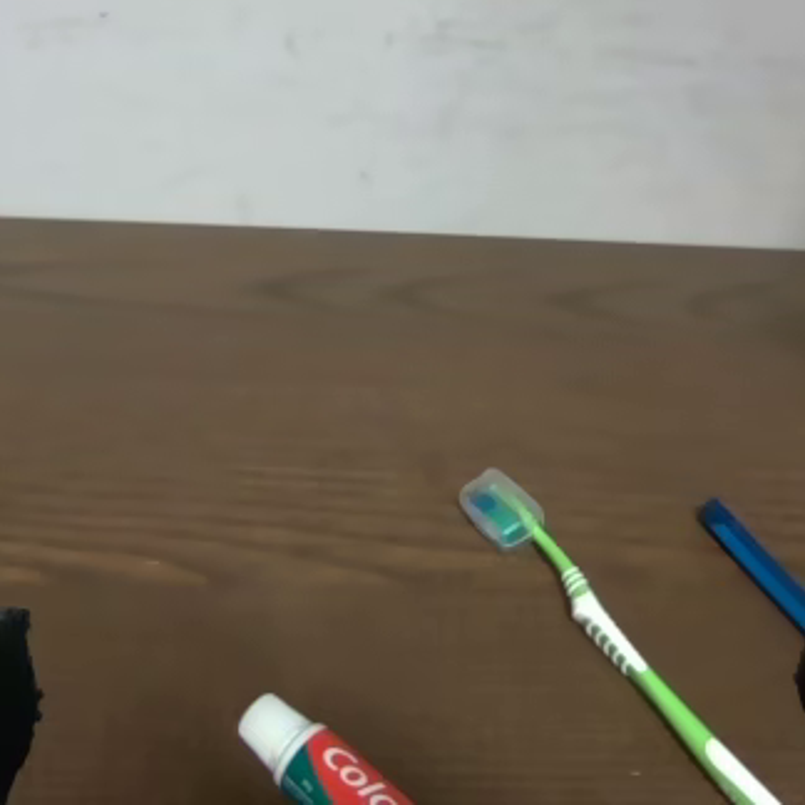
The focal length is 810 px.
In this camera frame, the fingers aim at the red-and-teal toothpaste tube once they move down.
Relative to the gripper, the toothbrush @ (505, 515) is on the right.
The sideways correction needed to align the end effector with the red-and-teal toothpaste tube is 0.031 metres left.
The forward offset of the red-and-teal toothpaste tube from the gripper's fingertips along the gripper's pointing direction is 0.090 metres.
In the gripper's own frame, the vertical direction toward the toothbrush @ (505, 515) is down.
